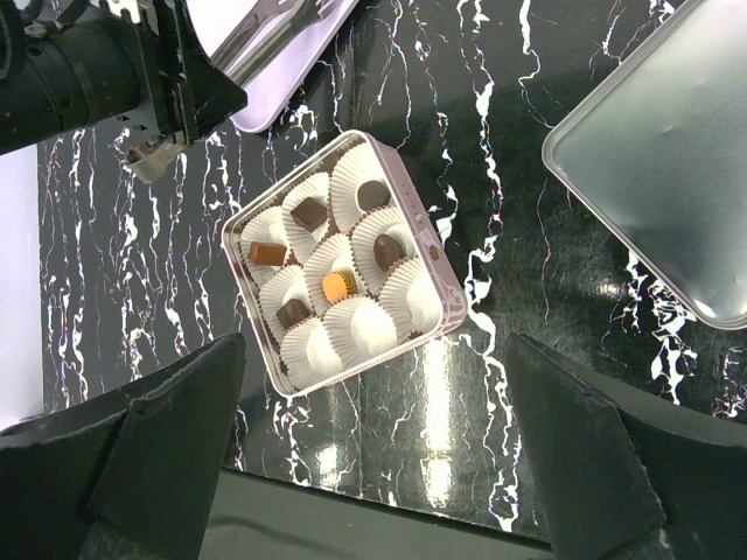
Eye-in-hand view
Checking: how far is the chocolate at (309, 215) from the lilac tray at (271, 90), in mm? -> 155
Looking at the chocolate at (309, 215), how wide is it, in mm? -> 29
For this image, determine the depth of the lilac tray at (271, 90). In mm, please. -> 482
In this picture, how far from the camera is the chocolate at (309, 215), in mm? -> 436
